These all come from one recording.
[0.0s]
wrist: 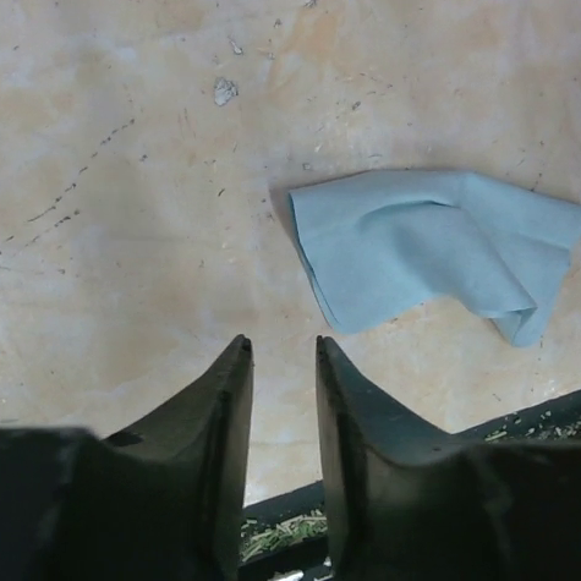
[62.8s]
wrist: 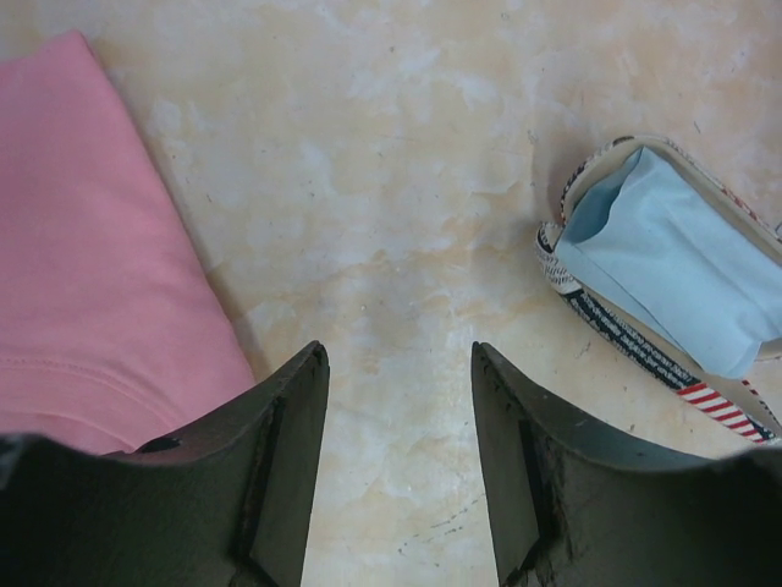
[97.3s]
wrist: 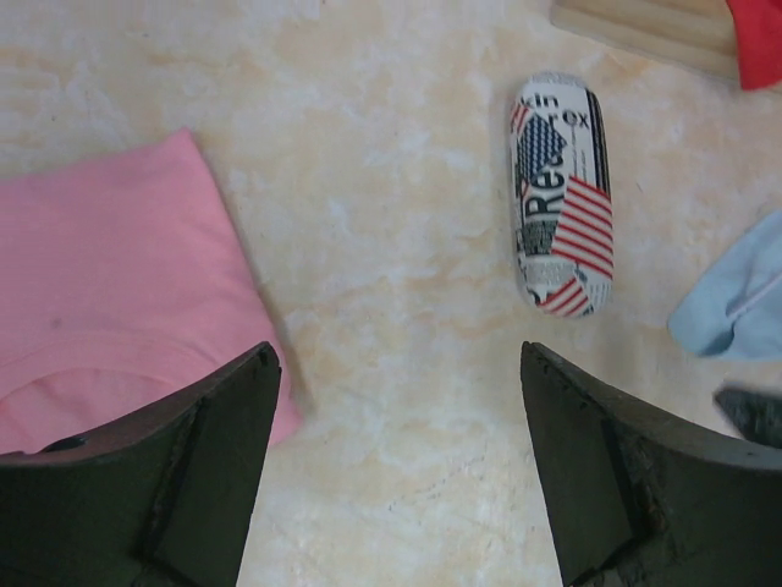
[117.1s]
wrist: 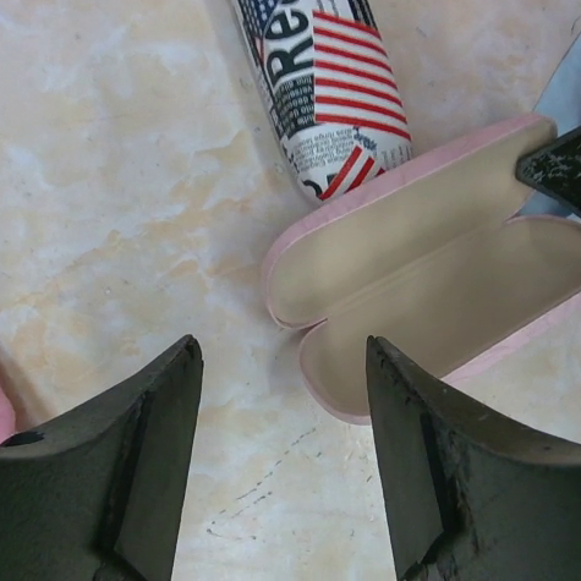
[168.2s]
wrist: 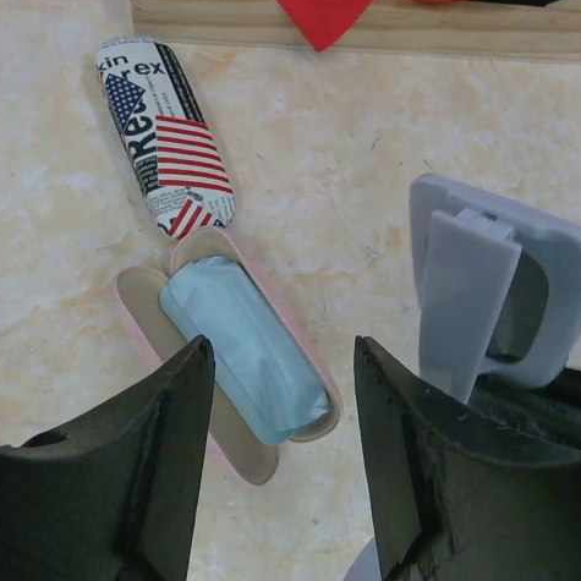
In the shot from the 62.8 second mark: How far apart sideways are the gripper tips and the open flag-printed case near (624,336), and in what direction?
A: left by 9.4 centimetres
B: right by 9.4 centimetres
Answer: B: right by 9.4 centimetres
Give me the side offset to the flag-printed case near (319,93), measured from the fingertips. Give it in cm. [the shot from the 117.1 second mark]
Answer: right by 1.5 centimetres
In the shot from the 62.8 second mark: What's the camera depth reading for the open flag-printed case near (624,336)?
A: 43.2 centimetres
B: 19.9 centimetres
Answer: B: 19.9 centimetres
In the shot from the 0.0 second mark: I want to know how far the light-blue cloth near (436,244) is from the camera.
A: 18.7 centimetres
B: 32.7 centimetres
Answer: A: 18.7 centimetres
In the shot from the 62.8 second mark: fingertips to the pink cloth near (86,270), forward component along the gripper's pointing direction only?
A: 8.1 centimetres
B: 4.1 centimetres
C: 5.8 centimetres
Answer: B: 4.1 centimetres
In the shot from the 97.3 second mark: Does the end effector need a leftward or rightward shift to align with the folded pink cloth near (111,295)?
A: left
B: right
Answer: A: left
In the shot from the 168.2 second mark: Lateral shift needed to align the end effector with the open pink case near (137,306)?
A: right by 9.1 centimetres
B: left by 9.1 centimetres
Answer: B: left by 9.1 centimetres
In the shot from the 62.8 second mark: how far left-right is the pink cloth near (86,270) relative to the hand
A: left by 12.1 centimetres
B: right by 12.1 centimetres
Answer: A: left by 12.1 centimetres
